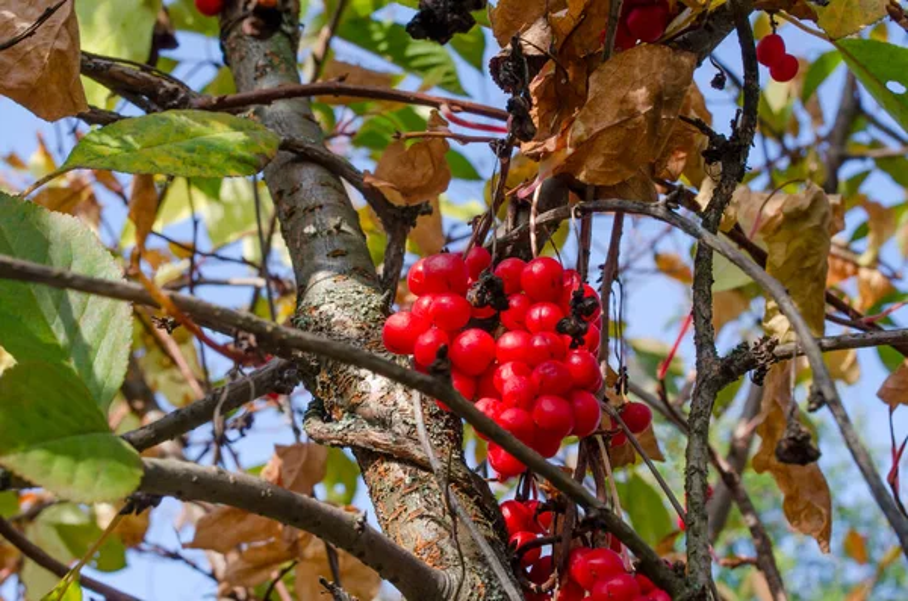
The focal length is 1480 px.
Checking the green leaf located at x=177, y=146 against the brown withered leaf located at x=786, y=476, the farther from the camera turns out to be the brown withered leaf.
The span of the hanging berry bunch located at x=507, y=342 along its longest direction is 46 millimeters.
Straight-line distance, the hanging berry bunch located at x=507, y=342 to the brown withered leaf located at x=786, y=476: 131 millimeters.
